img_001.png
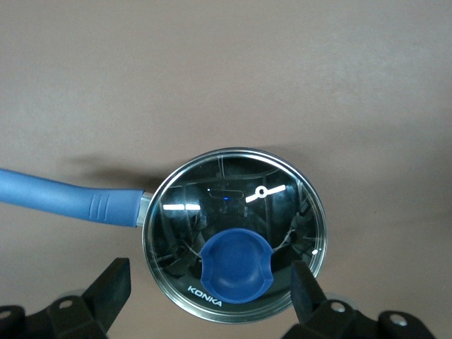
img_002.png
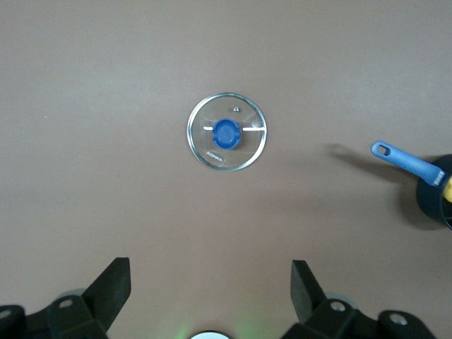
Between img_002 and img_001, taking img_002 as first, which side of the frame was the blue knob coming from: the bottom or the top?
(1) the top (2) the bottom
(1)
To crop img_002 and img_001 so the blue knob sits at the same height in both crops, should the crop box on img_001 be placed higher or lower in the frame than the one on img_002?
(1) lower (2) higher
(1)
